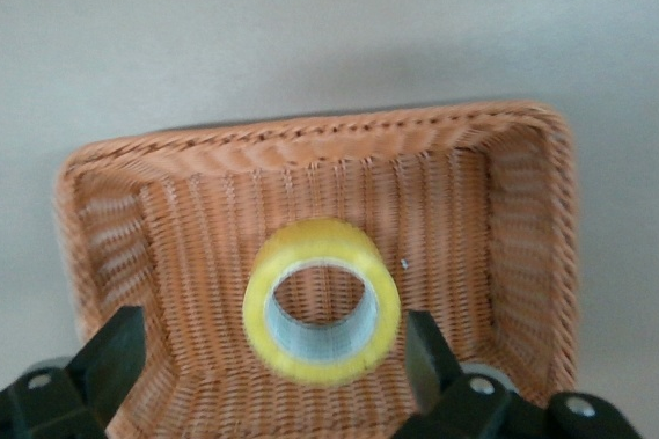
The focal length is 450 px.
* **the brown basket observed depth:** 36cm
* **the tape observed depth:** 34cm
* **the tape width estimate:** 11cm
